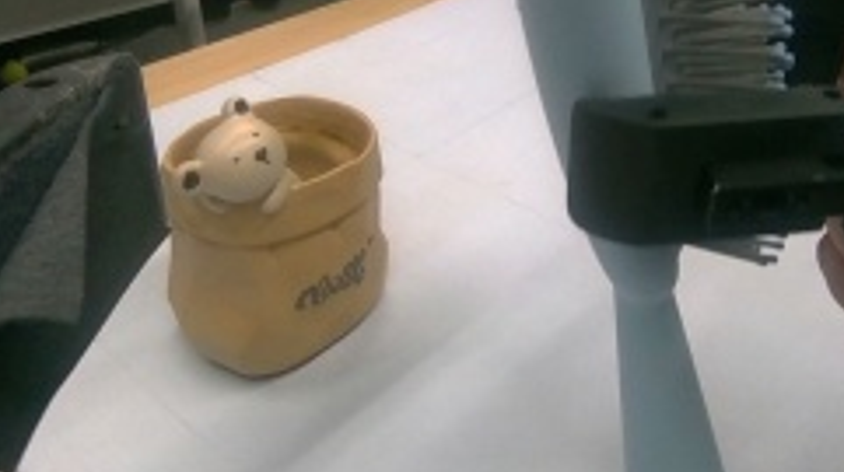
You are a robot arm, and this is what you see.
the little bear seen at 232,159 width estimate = 3.3 cm.
